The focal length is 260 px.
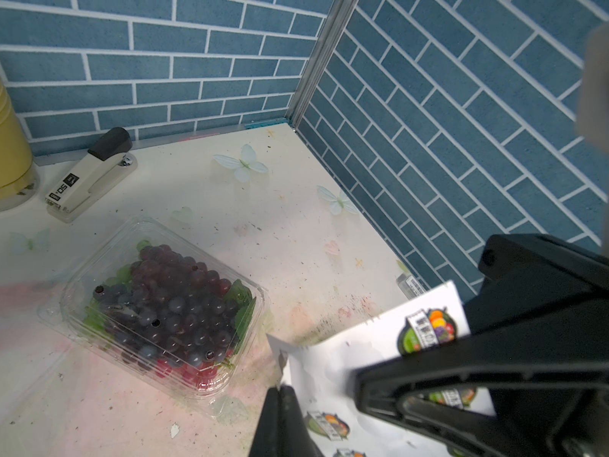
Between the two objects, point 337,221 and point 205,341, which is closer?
point 205,341

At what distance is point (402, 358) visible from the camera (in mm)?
89

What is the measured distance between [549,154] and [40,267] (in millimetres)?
756

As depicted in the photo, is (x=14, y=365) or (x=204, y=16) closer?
(x=14, y=365)

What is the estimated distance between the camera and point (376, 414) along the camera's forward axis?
3.64 inches

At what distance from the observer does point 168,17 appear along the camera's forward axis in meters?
0.368

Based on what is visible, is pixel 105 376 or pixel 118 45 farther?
pixel 118 45

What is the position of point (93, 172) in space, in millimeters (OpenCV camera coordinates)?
(-297, -73, 336)

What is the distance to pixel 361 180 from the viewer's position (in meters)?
0.696

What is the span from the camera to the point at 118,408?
0.254 metres

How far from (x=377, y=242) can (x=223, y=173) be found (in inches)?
15.01

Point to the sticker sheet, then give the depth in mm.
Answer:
(338, 356), 93 mm

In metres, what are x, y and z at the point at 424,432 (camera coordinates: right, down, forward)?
(0.043, 0.069, 0.093)

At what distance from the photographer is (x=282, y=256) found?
46.9 centimetres

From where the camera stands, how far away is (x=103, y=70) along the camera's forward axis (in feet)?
1.162

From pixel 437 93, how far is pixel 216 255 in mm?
502

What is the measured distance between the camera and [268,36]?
20.12 inches

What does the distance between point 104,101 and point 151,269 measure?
0.288 meters
